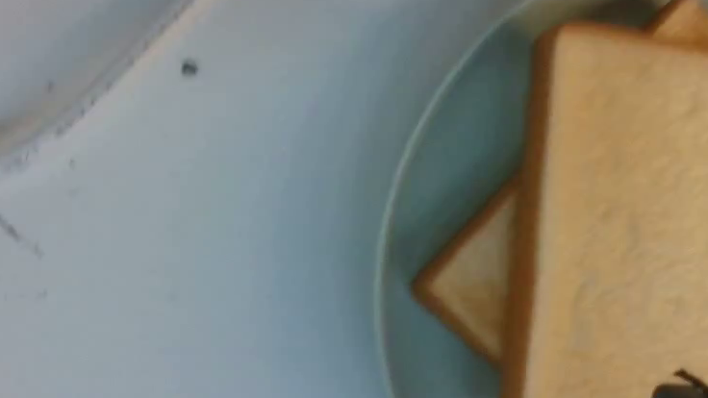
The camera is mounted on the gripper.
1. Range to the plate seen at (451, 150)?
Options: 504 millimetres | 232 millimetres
232 millimetres
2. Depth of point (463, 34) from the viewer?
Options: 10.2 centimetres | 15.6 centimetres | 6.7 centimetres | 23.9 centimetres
23.9 centimetres
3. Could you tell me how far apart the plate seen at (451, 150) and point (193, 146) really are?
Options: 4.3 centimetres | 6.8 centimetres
6.8 centimetres
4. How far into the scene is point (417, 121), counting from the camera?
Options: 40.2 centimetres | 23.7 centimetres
23.7 centimetres
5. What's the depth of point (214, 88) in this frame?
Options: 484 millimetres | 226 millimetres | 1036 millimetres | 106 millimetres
226 millimetres
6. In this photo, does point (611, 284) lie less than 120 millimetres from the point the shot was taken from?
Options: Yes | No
No
